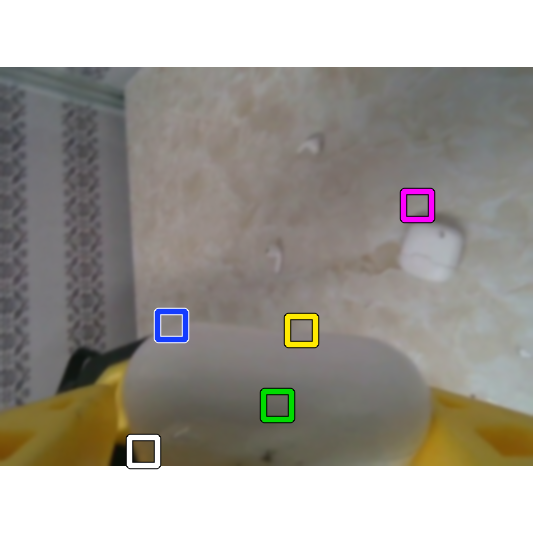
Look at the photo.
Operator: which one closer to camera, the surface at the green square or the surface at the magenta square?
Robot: the surface at the green square
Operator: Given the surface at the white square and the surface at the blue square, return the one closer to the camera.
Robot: the surface at the white square
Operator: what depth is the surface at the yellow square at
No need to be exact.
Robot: about 17 inches
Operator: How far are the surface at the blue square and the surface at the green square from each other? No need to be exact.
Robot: about 23 inches
